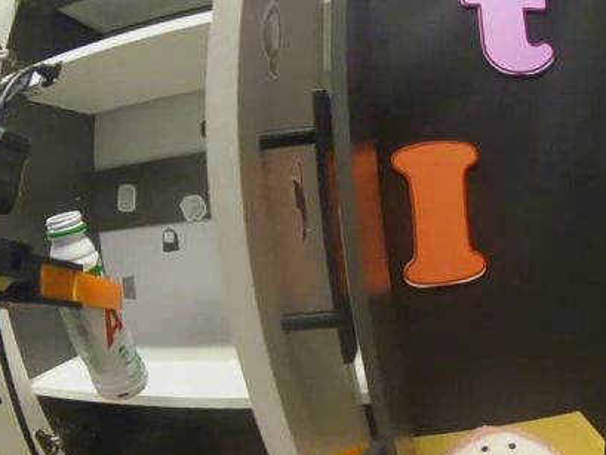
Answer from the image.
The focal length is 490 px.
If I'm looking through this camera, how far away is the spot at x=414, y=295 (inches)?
Approximately 37.5 inches
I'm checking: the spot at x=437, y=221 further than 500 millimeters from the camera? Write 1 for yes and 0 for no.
1
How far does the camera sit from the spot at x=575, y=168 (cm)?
Approximately 86.2 centimeters
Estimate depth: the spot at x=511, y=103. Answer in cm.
Approximately 89.0 centimeters
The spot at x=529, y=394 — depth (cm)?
Approximately 90.0 centimeters
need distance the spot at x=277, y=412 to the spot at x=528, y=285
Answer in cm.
Approximately 84.1 centimeters
